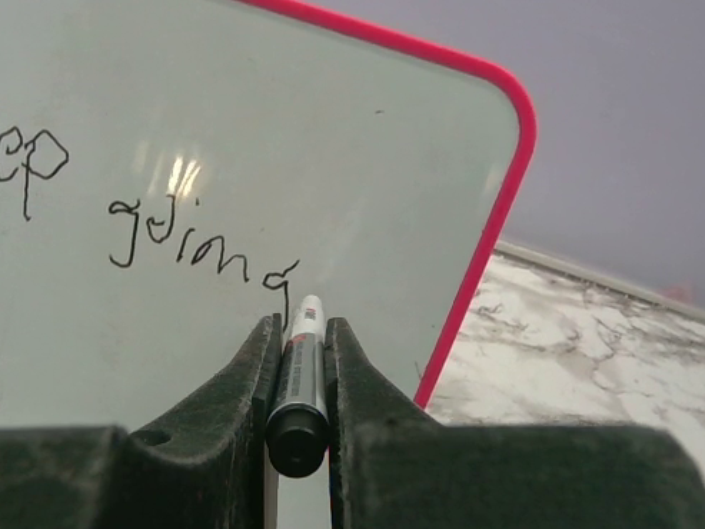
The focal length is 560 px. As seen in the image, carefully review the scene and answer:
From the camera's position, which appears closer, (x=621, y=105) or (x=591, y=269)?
(x=621, y=105)

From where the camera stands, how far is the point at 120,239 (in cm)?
22.2

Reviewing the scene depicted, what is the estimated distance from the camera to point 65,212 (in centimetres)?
22.1

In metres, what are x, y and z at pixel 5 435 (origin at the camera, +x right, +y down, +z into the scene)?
(-0.022, 0.011, 0.034)

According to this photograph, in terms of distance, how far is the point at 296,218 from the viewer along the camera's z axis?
212 millimetres

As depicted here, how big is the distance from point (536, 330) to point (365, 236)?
14.99 inches

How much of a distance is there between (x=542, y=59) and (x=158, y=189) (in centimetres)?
45.1

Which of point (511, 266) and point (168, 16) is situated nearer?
point (168, 16)

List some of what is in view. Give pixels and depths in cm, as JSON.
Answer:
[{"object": "whiteboard", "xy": [226, 99], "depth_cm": 20.1}, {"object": "marker", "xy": [298, 391], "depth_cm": 10.1}]

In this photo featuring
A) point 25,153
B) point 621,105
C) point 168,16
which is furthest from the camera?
point 621,105

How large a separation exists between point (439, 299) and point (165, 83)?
0.130 m

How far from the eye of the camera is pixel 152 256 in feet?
0.731

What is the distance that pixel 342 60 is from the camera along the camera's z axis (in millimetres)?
193

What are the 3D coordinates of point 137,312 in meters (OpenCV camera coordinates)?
(-0.090, 0.020, 0.231)

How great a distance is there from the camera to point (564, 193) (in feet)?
2.034

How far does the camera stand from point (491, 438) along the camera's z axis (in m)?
0.035

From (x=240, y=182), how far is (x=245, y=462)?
0.150 m

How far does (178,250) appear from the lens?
221 millimetres
